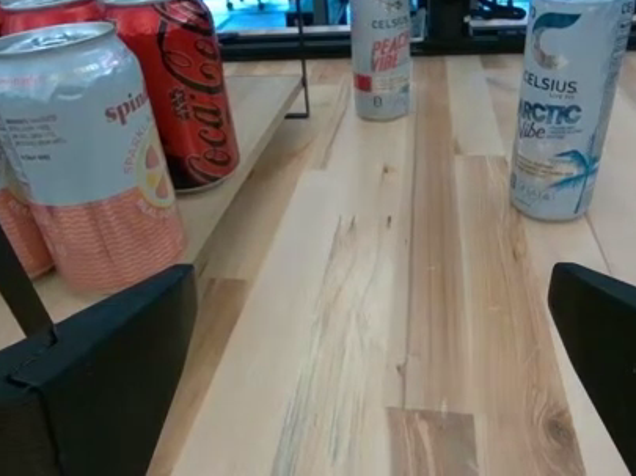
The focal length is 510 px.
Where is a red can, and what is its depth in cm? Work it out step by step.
Position in the image: (68, 5)
Edge pixels: (5, 16), (97, 1)
Apparent span = √((97 - 5)² + (16 - 1)²) = 93 px
Real span ≈ 5.2 cm
Depth = focal length × real span / apparent span = 510 × 5.2 / 93 = 28.5 cm
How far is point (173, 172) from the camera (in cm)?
33.5
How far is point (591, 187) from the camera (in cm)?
36.0
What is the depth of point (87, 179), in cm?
22.9
